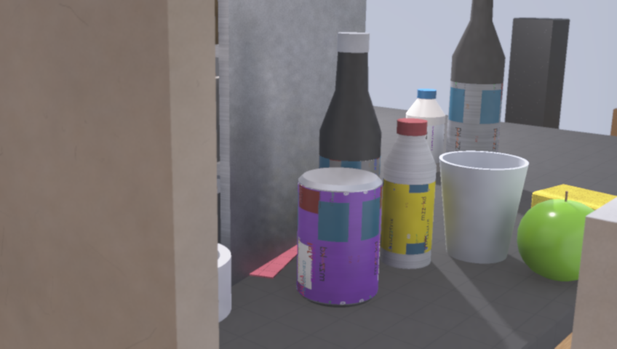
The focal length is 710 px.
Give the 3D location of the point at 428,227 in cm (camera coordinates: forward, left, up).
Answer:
(71.2, -12.0, -5.3)

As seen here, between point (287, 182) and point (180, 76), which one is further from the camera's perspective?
point (287, 182)

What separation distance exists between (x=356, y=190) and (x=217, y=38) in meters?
0.18

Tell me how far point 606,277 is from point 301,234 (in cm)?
39.4

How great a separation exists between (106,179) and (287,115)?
1.526ft

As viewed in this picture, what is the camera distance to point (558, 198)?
2.745 feet

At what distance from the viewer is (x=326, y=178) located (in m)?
0.62

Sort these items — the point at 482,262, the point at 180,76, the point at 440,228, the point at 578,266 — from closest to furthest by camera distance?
the point at 180,76 → the point at 578,266 → the point at 482,262 → the point at 440,228

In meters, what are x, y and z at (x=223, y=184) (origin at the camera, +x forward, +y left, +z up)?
(0.640, 0.076, -0.009)

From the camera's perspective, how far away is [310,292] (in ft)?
2.04

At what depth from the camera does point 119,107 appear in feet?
0.81

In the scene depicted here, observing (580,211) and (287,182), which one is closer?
(580,211)

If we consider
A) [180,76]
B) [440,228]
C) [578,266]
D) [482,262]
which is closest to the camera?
[180,76]

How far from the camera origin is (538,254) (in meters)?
0.67

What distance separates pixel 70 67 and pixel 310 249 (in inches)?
14.83

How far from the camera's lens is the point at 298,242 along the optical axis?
0.63 metres

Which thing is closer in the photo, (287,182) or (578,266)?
(578,266)

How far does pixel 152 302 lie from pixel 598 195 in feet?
2.36

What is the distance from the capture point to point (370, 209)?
60.5cm

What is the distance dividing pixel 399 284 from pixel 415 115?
48.5 cm

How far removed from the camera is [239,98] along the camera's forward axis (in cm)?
63.4

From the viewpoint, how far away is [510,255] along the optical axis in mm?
758

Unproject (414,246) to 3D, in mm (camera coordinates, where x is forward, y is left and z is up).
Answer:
(709, -105, -72)
